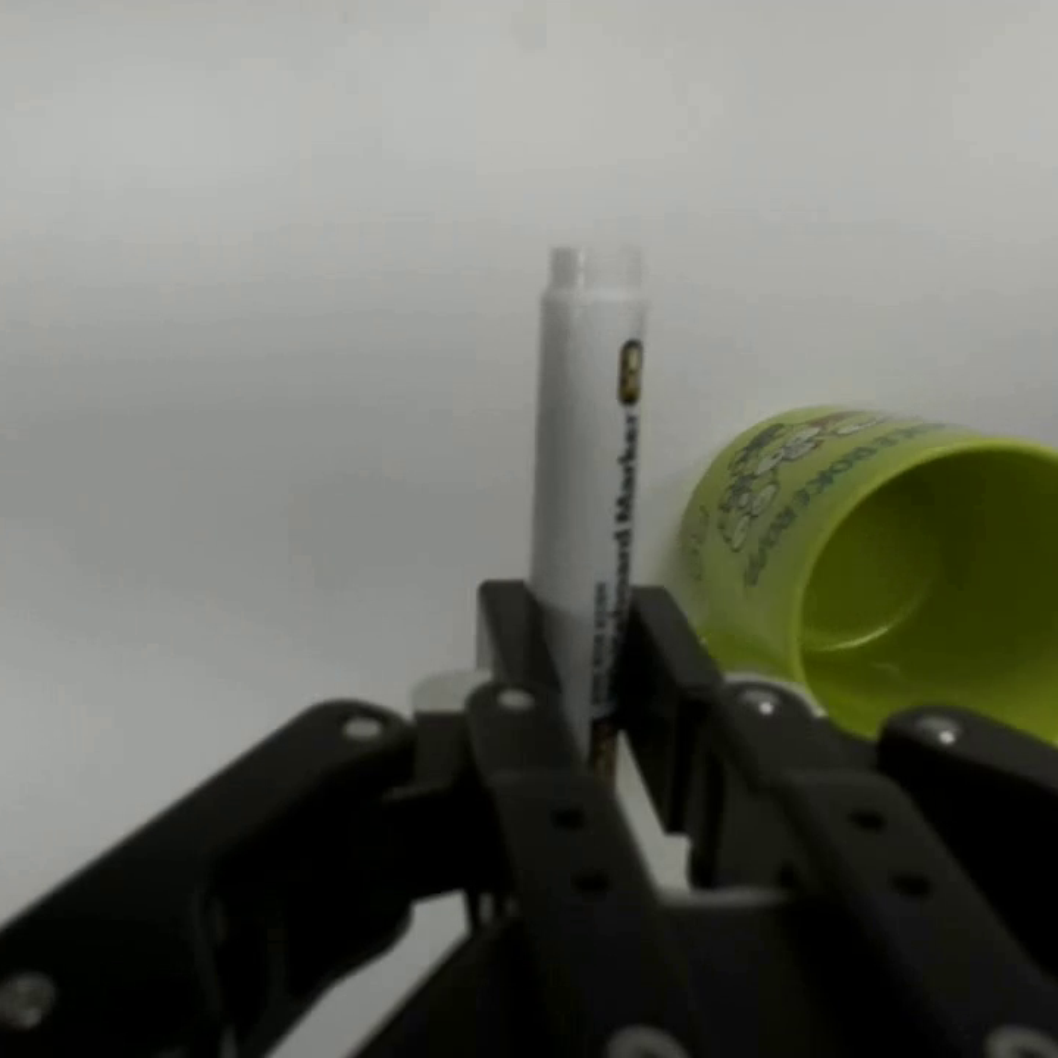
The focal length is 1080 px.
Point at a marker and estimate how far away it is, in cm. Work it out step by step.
Pixel: (594, 303)
Edge pixels: (534, 506), (633, 511)
Size in the image = sqrt((633 - 534)^2 + (511 - 506)^2) = 99 px
Real size: about 1.4 cm
Depth = focal length * real size / size in the image = 1080 * 1.4 / 99 = 15.3 cm
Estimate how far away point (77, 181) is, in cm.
32.5
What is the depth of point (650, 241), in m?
0.330
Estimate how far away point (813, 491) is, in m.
0.266
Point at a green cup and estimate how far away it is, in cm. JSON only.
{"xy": [914, 553], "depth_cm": 32.4}
